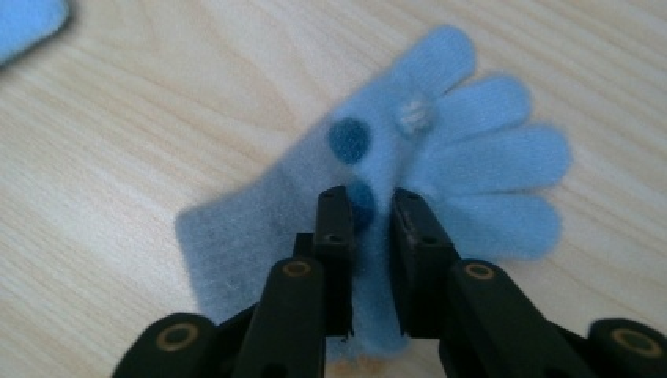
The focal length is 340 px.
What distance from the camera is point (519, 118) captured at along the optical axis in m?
0.11

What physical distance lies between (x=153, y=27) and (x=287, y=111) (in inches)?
2.26

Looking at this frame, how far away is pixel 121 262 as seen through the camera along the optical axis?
0.12 metres

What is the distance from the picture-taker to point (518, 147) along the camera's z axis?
0.316 feet

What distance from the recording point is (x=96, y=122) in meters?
0.12

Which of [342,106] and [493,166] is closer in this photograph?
[493,166]

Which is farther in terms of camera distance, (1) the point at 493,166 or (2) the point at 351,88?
(2) the point at 351,88

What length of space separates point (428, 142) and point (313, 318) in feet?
0.19

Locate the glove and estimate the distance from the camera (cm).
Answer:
(441, 166), 9.3 cm

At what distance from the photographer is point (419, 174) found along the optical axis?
94 millimetres

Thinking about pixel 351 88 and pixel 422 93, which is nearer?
pixel 422 93

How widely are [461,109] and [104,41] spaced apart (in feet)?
0.41

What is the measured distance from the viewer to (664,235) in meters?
0.11

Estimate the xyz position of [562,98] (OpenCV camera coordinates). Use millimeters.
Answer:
(77, -30, 114)

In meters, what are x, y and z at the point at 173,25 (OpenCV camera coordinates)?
(-0.056, -0.058, 0.120)

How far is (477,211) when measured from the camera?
0.301ft

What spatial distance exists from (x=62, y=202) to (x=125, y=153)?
2.8cm

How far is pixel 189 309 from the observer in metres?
0.10
